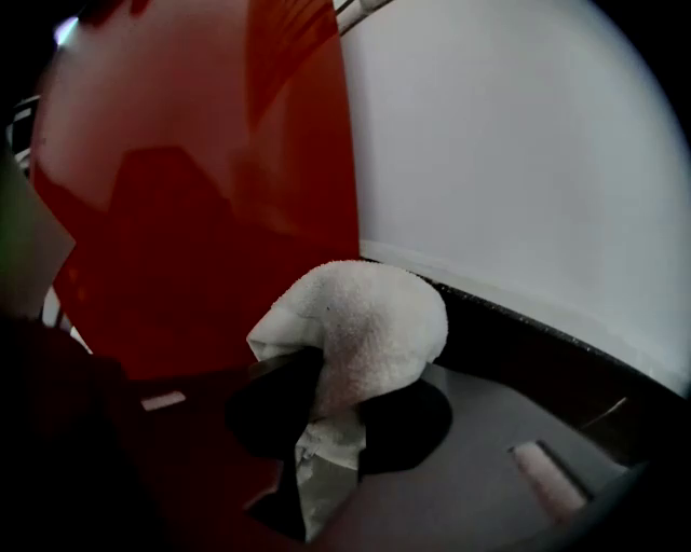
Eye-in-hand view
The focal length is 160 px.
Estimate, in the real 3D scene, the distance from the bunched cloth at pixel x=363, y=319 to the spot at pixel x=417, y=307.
27 mm
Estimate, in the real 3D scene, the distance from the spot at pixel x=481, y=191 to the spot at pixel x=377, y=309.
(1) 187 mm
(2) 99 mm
(2) 99 mm
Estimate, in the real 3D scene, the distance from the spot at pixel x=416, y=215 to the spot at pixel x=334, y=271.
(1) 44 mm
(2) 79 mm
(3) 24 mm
(2) 79 mm
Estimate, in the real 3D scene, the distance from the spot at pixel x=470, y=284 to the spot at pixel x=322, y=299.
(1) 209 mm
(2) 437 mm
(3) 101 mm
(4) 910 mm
(3) 101 mm
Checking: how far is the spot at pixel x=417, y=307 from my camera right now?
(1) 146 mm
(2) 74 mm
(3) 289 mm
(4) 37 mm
(2) 74 mm
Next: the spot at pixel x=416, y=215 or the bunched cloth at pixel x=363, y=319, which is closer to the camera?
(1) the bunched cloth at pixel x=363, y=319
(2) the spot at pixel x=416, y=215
(1) the bunched cloth at pixel x=363, y=319
